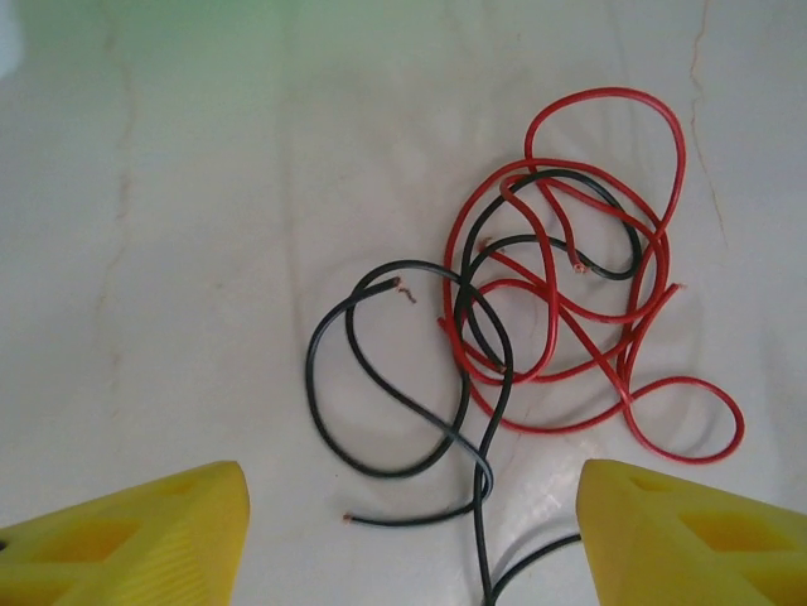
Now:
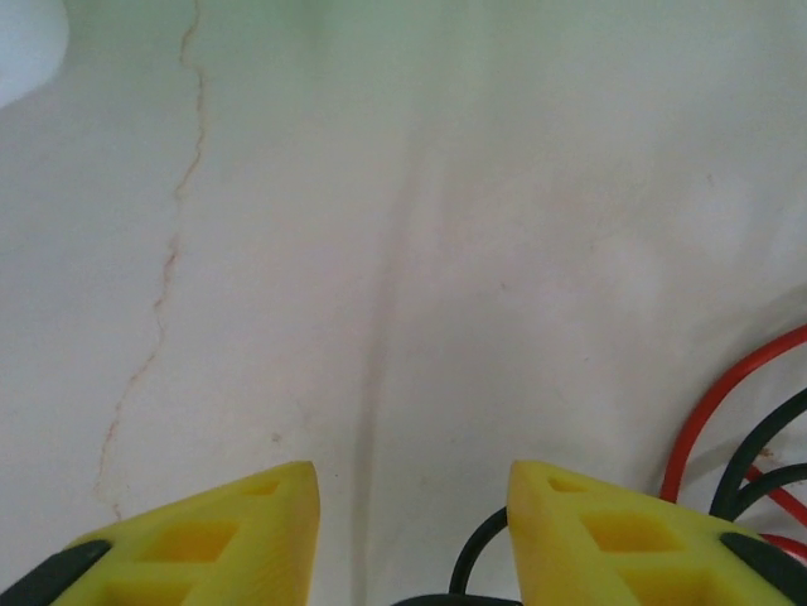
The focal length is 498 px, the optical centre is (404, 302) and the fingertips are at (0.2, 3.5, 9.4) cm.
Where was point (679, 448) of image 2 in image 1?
[450, 241]
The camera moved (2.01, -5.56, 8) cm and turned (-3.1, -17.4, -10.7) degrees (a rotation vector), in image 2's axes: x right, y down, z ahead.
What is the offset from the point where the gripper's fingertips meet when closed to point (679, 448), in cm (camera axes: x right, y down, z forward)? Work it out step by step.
Match in image 1: (450, 241)
Lens distortion: small
Without the rotation = (450, 241) rotated by (3.1, 17.4, 10.7) degrees = (627, 233)
Parallax in y = 233 - 448 = -215 px
Pixels from centre = 233 - 302 = -69 px
Depth = (focal length × move down - pixels from centre × move ahead) / parallax = (498 × (-5.56) - (-69) × 8) / (-215) = (-2768.88 - (-552)) / (-215) = -2216.88 / (-215) = 10.3 cm
Right of the camera = (x - centre x) × depth / focal length = (679 - 404) × 10.3 / 498 = 5.7 cm
Down from the camera = (y - centre y) × depth / focal length = (448 - 302) × 10.3 / 498 = 3.0 cm
Offset = (right, down, depth) - fingertips = (5.7, 3.0, 10.3) - (0.2, 3.5, 9.4) = (5.5, -0.5, 0.9) cm
Between the fingers? no
